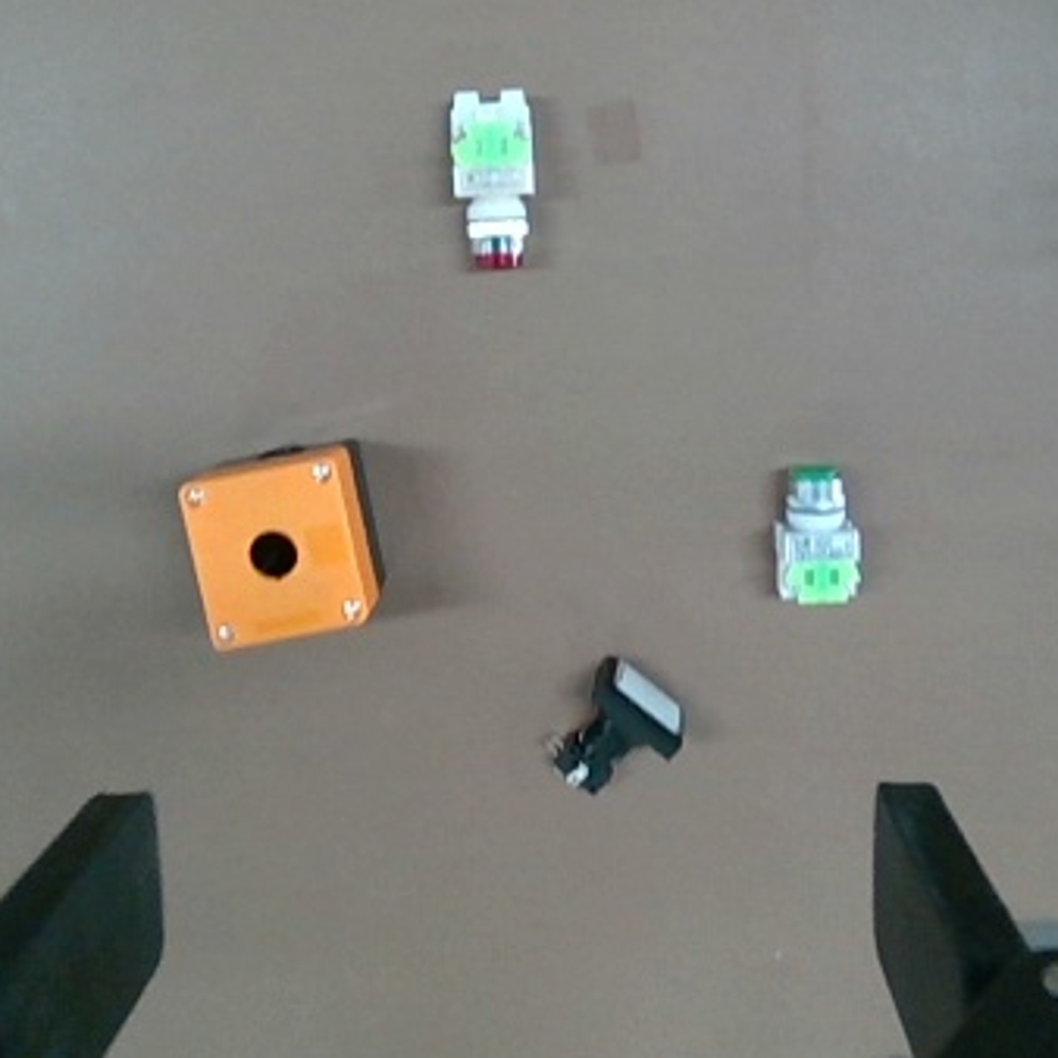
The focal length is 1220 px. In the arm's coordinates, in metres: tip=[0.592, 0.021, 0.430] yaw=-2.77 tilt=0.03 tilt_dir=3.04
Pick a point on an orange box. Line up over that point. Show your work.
Orange box: at (283, 530)
Spot straight below the gripper: (559, 395)
Offset right in the image ≈ -0.125 m
Offset up in the image ≈ -0.050 m
Image right, in the arm's axes = (cos(yaw), sin(yaw)) = (cos(-2.77), sin(-2.77)) = (-0.932, -0.363)
Image up, in the arm's axes = (-sin(yaw), cos(yaw)) = (0.363, -0.932)
Move = offset right × image right + offset up × image up = -0.125 × (-0.932, -0.363) + (-0.050) × (0.363, -0.932) = (0.098, 0.092) m
Goal = tip + move = (0.592, 0.021) + (0.098, 0.092) = (0.690, 0.113) m
Distance to move = √(0.098² + 0.092²) = 0.134 m
Lined up before moving (within 0.02 m)? 0.134 ≥ 0.02, so no
